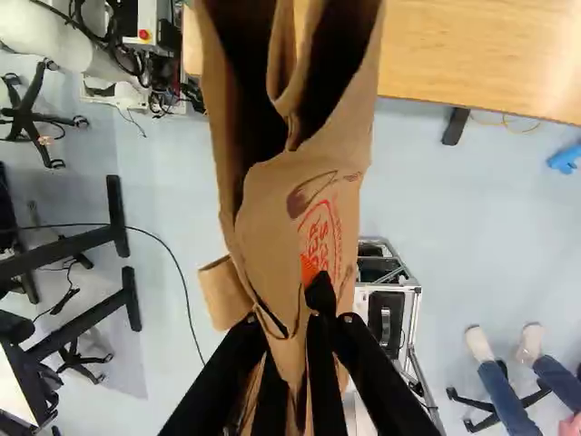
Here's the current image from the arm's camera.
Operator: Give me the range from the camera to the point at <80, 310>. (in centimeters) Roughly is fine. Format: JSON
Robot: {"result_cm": 179}
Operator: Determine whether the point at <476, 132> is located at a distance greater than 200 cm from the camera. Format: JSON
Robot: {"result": false}
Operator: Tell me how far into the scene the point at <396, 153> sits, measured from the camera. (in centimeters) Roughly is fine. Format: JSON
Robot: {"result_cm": 111}
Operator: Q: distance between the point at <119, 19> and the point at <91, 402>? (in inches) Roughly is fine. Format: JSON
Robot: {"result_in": 135}
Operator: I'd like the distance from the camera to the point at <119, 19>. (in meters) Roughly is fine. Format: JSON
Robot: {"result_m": 0.66}
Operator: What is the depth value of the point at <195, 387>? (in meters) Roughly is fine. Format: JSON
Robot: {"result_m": 0.09}
